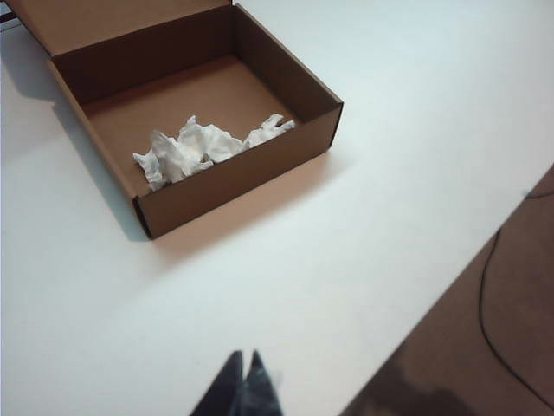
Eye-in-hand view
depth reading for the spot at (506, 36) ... 0.557 m
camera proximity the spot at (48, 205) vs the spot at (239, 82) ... the spot at (48, 205)
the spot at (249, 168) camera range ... 0.346 m
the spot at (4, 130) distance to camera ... 0.386 m
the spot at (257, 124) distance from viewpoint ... 0.419 m
